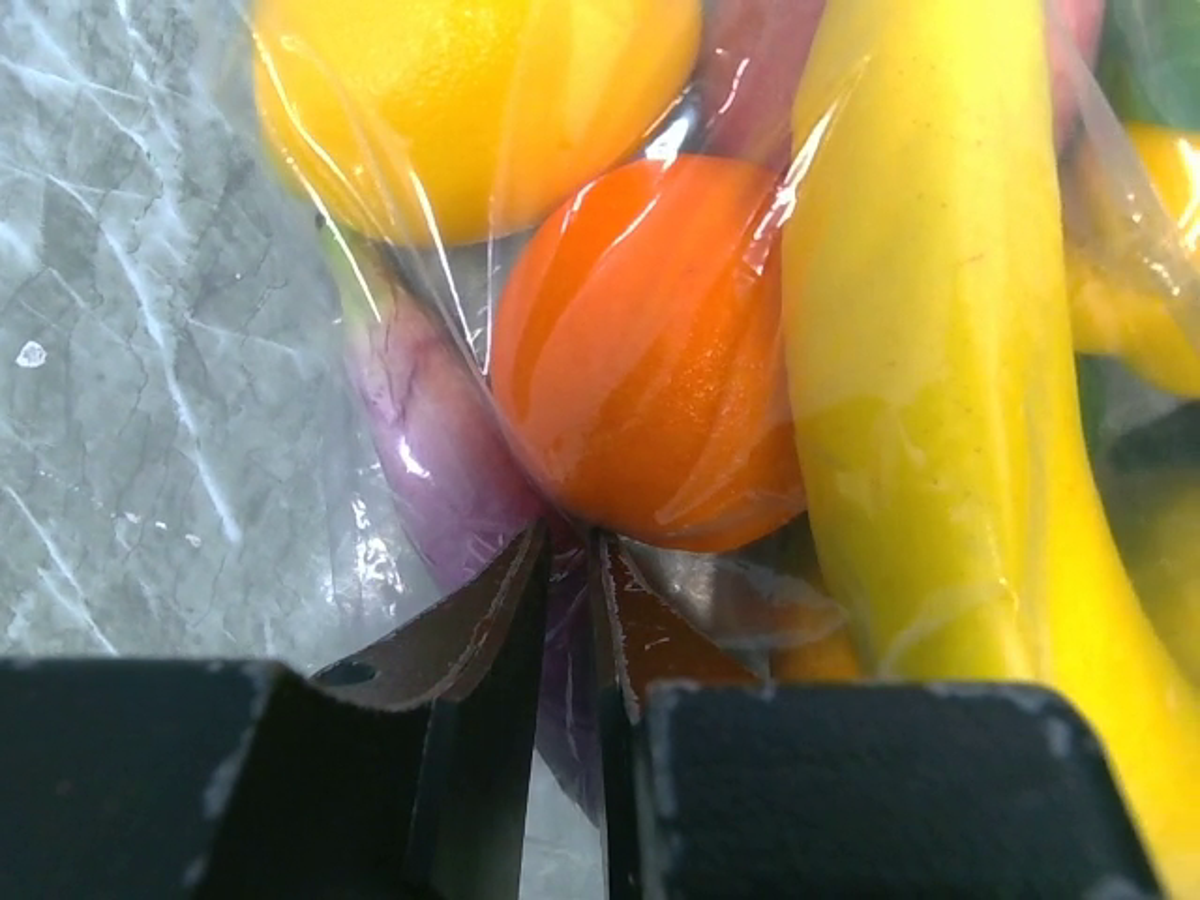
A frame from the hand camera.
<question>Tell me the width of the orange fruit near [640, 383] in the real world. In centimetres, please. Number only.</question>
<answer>5.6</answer>
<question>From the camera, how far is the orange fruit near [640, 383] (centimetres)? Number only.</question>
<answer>13.2</answer>
